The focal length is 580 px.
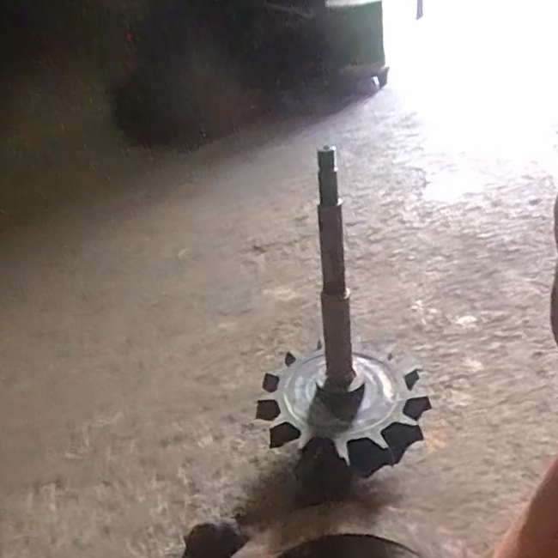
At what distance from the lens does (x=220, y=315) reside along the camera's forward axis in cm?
127.9

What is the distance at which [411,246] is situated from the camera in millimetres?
1474

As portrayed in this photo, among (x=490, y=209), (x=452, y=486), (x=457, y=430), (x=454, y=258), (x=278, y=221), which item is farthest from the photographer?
(x=278, y=221)

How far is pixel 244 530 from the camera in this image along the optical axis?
0.774m

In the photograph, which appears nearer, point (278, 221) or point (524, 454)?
point (524, 454)

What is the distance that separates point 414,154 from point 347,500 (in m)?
1.406

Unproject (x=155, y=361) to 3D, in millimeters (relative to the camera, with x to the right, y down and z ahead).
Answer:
(-243, 163, 1143)

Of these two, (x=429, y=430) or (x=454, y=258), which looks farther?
(x=454, y=258)

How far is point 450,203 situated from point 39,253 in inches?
43.15

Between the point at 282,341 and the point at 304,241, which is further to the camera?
the point at 304,241

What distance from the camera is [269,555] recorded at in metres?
0.711

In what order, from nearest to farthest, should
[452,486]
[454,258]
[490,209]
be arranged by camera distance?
[452,486] < [454,258] < [490,209]

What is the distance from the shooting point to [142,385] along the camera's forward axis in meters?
1.084

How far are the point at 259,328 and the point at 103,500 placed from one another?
0.457 meters

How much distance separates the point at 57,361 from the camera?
3.787ft

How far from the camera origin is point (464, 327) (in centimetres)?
112.3

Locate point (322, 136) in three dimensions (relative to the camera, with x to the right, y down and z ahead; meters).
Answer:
(0.152, -0.501, 2.031)

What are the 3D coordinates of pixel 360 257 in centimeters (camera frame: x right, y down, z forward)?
(20.0, -5.4, 141.6)

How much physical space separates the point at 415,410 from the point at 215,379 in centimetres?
40.4

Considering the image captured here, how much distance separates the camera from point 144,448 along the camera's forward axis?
94.7 cm

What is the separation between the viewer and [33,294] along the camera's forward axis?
130.8 centimetres

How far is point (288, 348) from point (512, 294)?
0.472 metres

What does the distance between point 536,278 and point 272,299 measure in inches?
22.13
